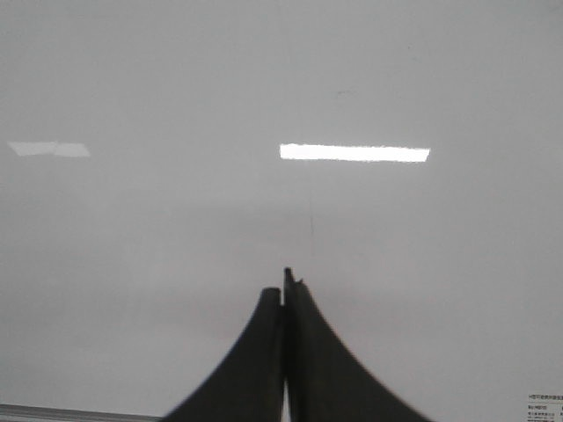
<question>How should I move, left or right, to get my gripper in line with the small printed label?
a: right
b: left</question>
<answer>a</answer>
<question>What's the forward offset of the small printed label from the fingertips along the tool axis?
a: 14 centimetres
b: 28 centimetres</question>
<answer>a</answer>
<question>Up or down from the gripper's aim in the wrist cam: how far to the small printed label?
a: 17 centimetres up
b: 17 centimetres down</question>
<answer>b</answer>
